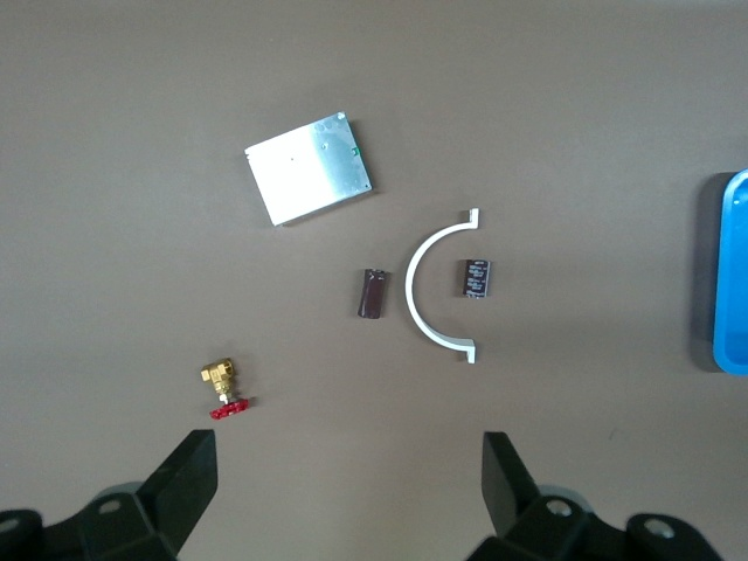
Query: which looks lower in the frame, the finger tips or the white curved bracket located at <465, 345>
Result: the finger tips
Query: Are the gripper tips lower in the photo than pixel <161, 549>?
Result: no
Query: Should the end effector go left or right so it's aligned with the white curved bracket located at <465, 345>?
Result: right
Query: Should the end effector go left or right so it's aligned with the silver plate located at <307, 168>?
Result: left
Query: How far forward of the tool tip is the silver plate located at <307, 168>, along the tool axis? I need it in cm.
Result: roughly 40.2 cm
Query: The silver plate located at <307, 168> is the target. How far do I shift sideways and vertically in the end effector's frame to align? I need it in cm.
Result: left: 7.5 cm / up: 16.9 cm
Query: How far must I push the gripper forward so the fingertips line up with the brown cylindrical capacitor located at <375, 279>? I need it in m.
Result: roughly 0.424 m
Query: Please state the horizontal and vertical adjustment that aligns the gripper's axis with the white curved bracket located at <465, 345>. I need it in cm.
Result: right: 12.4 cm / down: 5.3 cm
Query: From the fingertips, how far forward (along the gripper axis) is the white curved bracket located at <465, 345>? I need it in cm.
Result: roughly 42.4 cm
